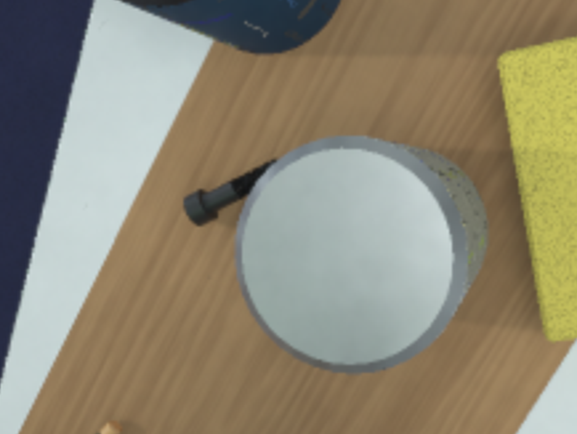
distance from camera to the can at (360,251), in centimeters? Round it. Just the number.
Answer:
24
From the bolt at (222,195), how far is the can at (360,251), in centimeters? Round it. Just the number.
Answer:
13
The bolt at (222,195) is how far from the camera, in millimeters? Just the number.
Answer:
354
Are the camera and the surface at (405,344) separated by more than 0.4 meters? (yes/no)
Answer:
no
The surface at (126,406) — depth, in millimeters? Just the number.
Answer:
389
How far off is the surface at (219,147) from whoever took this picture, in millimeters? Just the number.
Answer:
367
